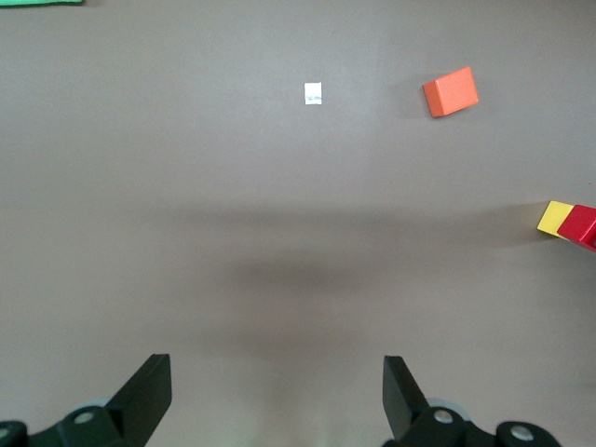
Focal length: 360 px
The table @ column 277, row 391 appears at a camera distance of 65 centimeters.
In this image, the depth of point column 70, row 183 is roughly 55 centimeters.
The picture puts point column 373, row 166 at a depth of 55 centimeters.
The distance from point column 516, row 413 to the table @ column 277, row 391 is 44 centimeters.
